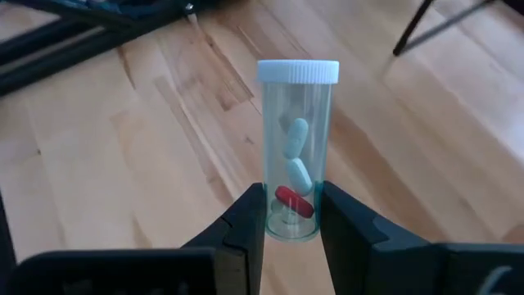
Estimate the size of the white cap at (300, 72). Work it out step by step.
Actual size ≈ 2.7 cm
Opposite edges: (258, 72), (338, 72)
Apparent size = 338 - 258 = 80 px
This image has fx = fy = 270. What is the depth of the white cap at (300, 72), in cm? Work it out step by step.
Distance from the camera = focal length · actual size / apparent size = 270 · 2.7 / 80 = 9.1 cm
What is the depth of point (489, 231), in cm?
28.4
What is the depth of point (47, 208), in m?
0.300
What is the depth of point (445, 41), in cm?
38.0
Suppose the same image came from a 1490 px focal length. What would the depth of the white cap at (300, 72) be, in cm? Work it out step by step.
Distance from the camera = focal length · actual size / apparent size = 1490 · 2.7 / 80 = 50.3 cm
